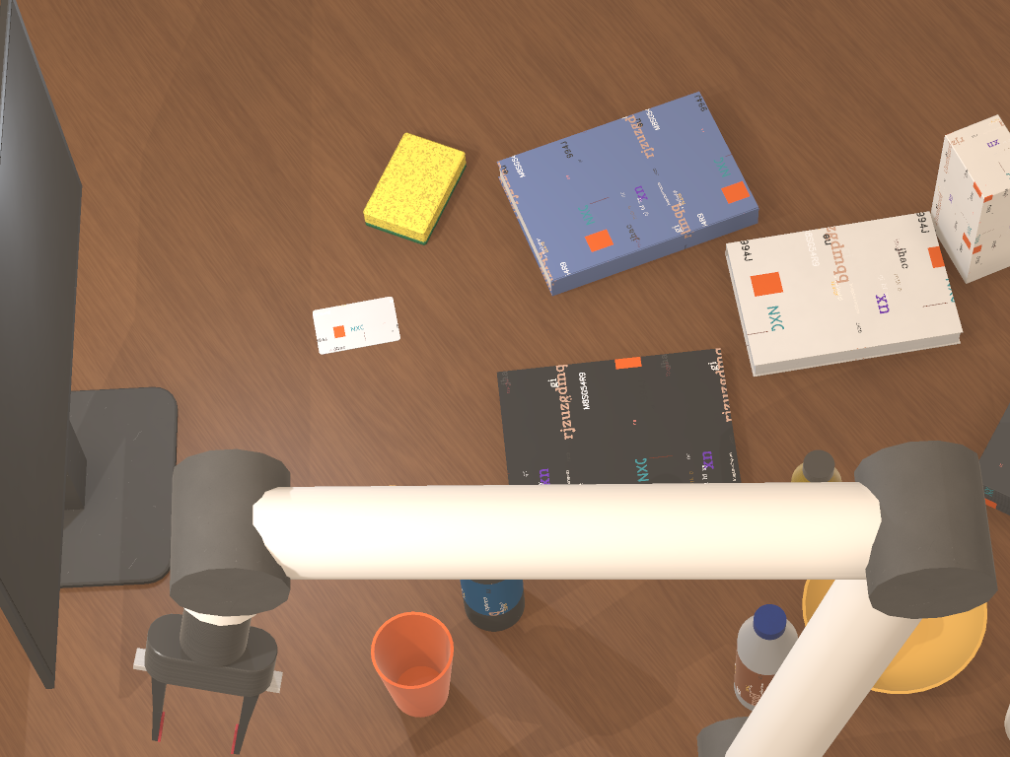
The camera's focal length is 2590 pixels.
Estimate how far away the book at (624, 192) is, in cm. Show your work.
True span ≈ 23.7 cm
Opposite edges: (523, 229), (731, 155)
Apparent span = sqrt((731 - 523)^2 + (229 - 155)^2) = 221 px
Depth = focal length * true span / apparent span = 2590 * 23.7 / 221 = 277.8 cm
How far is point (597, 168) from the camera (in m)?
2.75
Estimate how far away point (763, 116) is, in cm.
281.0
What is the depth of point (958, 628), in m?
2.50
